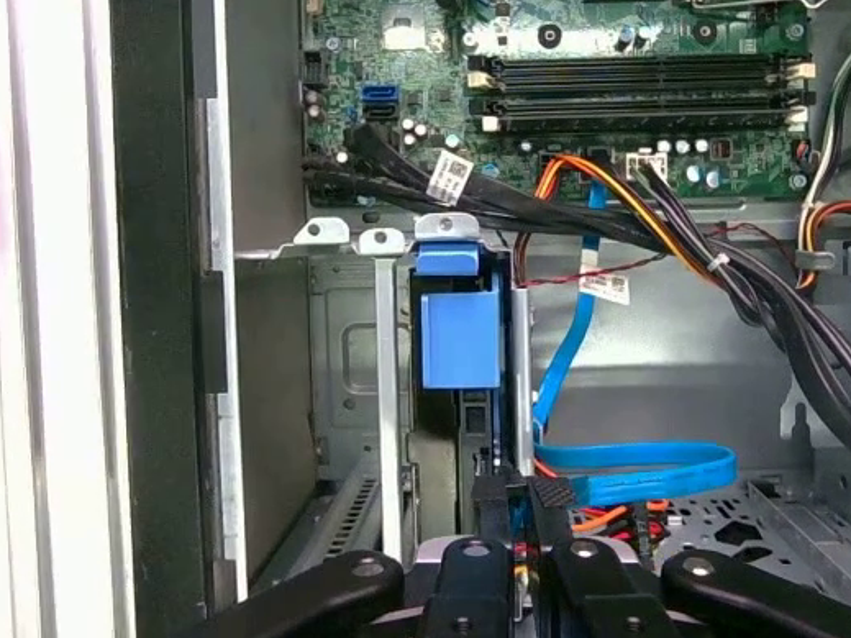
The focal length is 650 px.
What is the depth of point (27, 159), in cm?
34.2
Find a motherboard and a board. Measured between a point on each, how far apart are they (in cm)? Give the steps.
Motherboard: pixel (500, 18), depth ≈ 31.5 cm
Board: pixel (379, 28), depth ≈ 31.6 cm
Offset across the image ≈ 5.9 cm
Depth offset = 31.6 − 31.5 = 0.1 cm
Total distance = √(offset across the image² + depth offset²) = √(5.9² + 0.1²) = 5.9 cm
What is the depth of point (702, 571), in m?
0.107
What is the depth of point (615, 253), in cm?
28.2
